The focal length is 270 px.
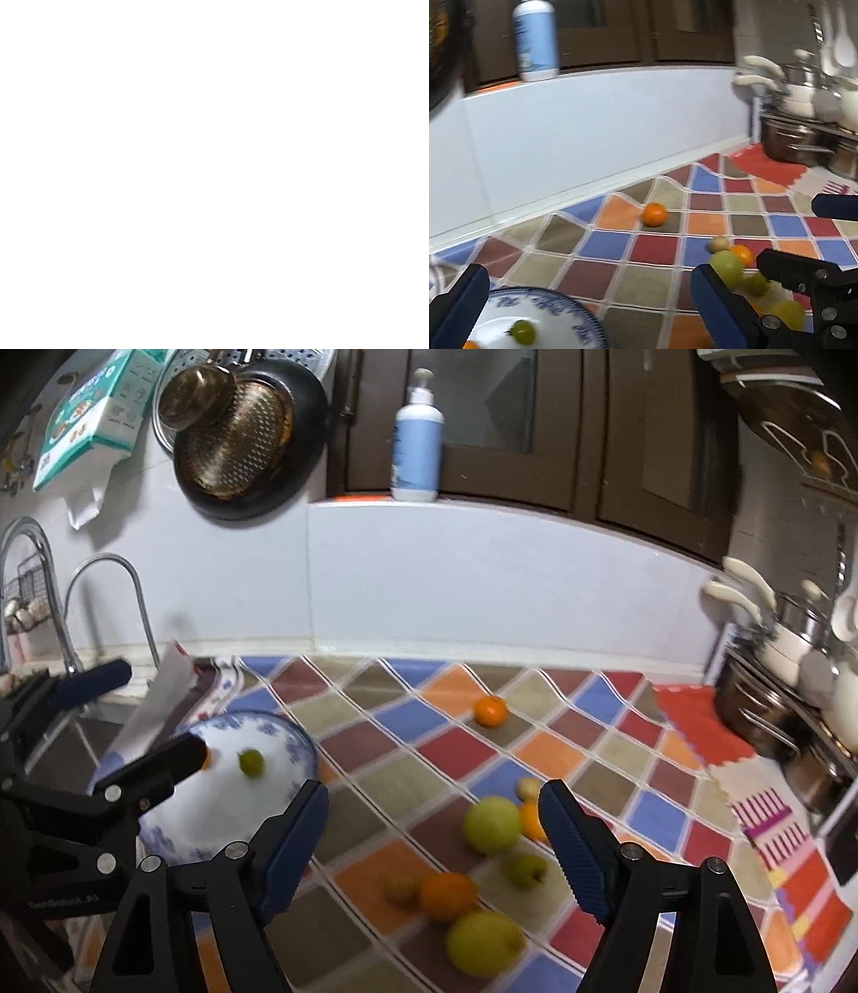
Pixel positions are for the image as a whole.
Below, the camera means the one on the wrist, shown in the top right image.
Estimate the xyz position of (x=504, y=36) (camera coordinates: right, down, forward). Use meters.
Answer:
(-0.220, -0.238, 0.365)

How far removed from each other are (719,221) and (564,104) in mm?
321

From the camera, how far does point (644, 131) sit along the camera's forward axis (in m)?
0.521

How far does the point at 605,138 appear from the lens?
1.533 ft

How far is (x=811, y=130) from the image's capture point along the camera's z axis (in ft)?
2.034

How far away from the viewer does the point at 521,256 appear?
36.6 centimetres

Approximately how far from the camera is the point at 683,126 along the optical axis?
0.590 metres

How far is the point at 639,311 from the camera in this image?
0.913 ft

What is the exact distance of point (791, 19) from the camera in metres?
0.636

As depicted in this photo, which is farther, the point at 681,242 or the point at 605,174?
the point at 605,174

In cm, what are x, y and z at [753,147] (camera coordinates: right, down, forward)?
(32.5, -8.1, 74.1)

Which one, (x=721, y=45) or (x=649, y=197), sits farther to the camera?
(x=721, y=45)

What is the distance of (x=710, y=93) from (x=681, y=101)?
10.9 centimetres

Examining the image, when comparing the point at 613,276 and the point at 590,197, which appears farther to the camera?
the point at 590,197

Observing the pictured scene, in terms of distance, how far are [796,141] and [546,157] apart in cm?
61.9

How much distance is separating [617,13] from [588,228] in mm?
432

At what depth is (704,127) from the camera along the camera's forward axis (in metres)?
0.641
